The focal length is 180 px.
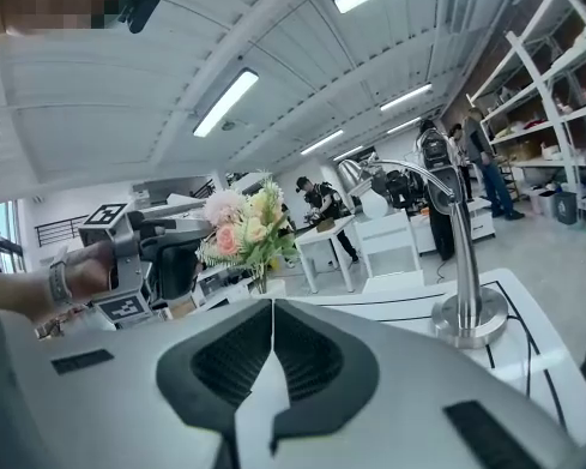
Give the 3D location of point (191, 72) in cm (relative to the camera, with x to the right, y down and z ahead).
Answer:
(-107.7, -173.1, 130.1)

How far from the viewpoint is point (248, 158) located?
168.56 inches

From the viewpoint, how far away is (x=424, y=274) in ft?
5.83

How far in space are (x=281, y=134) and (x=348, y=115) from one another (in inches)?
71.22

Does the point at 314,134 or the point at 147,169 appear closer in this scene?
the point at 147,169

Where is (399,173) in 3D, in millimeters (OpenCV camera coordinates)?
(2390, -1292, 3588)

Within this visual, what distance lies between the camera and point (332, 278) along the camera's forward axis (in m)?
2.61

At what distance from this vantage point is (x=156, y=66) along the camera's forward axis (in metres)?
1.01

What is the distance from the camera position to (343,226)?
2143mm

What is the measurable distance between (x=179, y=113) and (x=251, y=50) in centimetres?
116.5

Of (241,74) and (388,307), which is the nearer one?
(388,307)

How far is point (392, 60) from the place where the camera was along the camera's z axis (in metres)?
1.92

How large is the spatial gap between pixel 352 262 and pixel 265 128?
10.090 feet

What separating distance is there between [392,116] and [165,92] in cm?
551.9

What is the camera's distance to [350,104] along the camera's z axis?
3320 millimetres

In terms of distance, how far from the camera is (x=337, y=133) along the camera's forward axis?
378.5 cm

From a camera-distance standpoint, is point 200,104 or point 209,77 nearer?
point 209,77

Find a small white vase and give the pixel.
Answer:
(264, 288)
